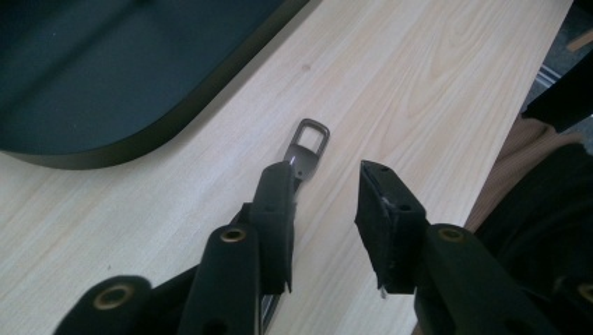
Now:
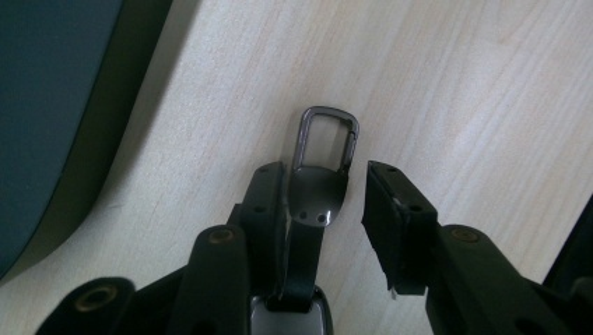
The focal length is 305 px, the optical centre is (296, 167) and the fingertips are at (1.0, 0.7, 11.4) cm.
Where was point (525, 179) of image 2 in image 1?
[432, 183]
